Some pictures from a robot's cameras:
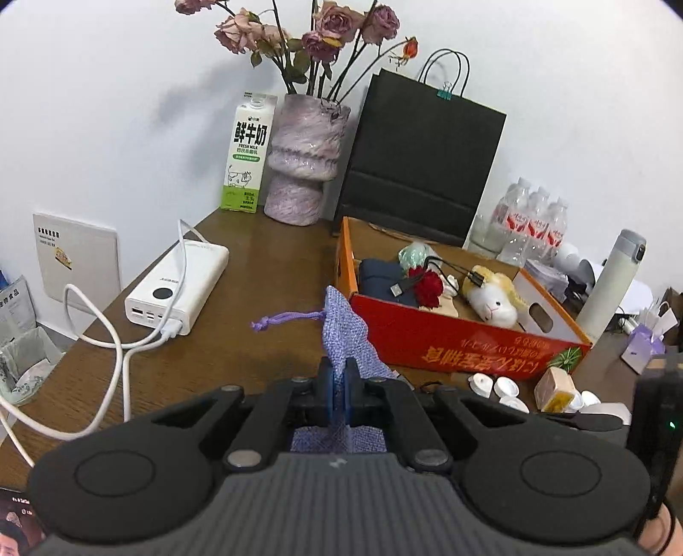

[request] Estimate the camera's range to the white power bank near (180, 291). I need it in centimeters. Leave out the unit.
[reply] 27.4
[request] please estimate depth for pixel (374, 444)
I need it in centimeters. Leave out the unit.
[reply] 13.2
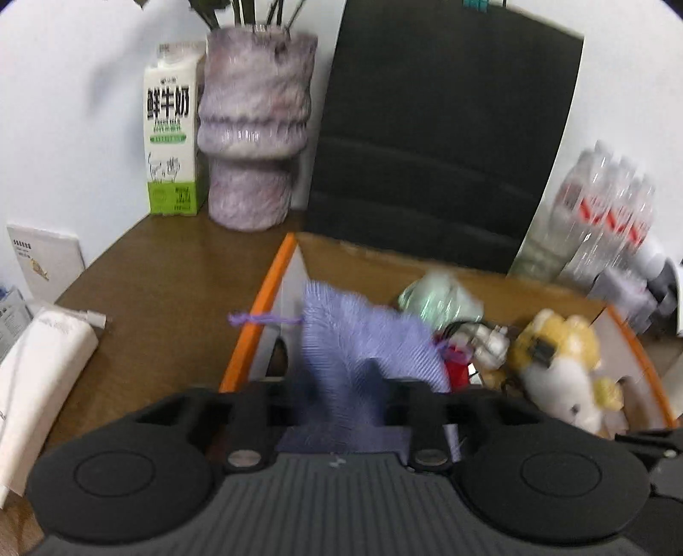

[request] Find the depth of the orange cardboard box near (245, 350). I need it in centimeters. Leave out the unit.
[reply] 14.1
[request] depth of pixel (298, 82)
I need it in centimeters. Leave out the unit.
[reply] 27.8
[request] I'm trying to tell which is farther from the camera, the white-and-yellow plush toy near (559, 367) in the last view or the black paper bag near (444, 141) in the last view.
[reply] black paper bag
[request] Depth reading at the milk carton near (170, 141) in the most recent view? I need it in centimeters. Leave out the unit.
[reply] 31.7
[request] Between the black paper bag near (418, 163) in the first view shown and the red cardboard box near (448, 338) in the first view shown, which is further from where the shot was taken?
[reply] black paper bag
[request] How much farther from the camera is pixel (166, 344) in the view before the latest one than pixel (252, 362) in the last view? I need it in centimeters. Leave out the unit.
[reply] 10.6
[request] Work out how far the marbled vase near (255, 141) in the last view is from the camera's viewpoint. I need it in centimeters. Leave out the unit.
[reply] 29.2
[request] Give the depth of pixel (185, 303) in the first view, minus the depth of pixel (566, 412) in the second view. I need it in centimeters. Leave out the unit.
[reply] 9.5
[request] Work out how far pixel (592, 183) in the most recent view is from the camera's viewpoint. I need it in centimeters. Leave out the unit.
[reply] 33.9
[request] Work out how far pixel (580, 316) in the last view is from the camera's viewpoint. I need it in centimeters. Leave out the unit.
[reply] 24.6
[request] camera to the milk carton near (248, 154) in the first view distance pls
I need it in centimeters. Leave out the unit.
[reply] 52.9
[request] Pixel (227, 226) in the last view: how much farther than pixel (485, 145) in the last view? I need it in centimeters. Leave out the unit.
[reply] 8.4
